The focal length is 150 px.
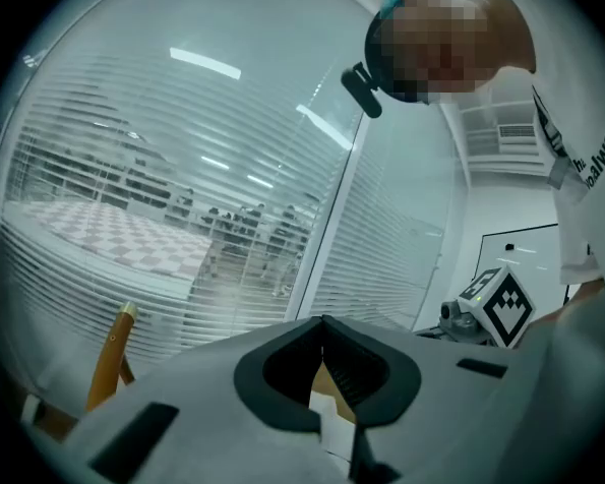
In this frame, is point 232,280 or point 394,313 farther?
point 394,313

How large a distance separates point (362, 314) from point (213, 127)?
0.761m

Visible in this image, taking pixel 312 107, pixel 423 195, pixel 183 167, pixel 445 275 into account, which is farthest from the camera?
pixel 445 275

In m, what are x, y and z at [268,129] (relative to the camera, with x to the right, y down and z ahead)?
(-0.080, -0.253, 0.296)

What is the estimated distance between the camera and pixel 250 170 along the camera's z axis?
300 millimetres

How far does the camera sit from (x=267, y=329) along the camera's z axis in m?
0.085

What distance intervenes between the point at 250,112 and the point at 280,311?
0.492 metres

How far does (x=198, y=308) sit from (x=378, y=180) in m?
0.650

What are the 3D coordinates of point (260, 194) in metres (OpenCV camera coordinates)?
(-0.092, -0.103, 0.320)

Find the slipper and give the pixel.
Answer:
(330, 413)

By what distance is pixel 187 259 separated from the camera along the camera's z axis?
27.5 cm

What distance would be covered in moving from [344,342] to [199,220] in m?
0.317

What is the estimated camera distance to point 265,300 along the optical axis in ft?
1.213

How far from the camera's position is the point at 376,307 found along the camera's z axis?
611mm

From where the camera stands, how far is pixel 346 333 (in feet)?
0.257

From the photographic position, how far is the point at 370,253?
51.9 centimetres

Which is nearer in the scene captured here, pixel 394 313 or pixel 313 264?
pixel 313 264

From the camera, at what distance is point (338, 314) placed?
49.9 cm
